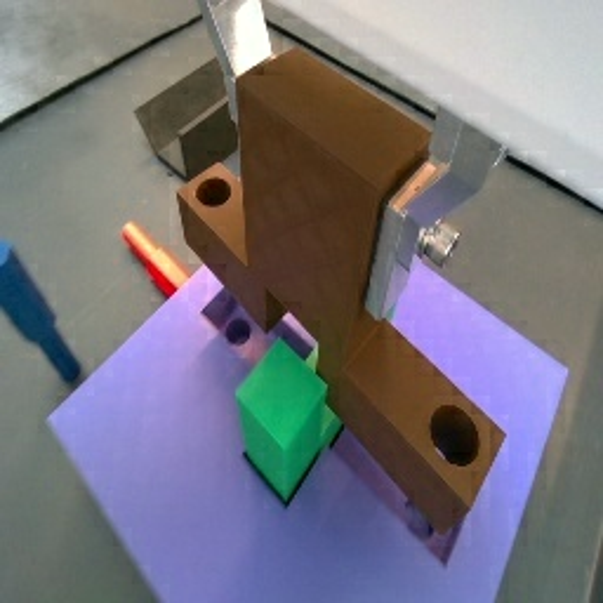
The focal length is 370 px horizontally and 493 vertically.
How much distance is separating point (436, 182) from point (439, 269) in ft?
0.849

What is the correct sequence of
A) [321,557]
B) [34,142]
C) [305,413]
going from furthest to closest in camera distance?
[34,142], [321,557], [305,413]

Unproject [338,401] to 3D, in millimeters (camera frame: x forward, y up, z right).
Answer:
(171, -34, 20)

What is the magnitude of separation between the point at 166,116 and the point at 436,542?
1.319ft

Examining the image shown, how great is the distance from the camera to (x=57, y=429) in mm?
209

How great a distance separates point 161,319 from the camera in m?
0.247

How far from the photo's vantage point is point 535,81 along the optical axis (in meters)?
0.058

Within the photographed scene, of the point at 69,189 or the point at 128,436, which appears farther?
the point at 69,189

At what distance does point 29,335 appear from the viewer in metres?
0.242

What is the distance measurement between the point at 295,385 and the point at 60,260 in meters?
0.289

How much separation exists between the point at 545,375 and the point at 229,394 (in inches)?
7.82

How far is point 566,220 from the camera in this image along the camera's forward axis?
374 mm

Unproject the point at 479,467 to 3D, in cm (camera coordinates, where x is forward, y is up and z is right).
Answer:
(13.9, -4.7, 7.0)

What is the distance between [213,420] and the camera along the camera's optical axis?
0.215 m

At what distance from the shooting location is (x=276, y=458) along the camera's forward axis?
165mm

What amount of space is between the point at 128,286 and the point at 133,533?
18.7cm

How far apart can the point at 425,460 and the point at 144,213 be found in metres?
0.328

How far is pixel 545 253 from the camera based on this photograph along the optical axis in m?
0.352

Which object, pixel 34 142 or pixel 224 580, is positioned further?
pixel 34 142

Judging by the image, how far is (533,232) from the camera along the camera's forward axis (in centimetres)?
36.6

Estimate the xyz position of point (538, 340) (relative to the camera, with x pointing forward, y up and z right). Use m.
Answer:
(0.307, -0.023, 0.205)

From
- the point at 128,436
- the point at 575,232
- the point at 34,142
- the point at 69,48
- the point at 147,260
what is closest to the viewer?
the point at 128,436

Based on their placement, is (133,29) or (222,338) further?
(133,29)
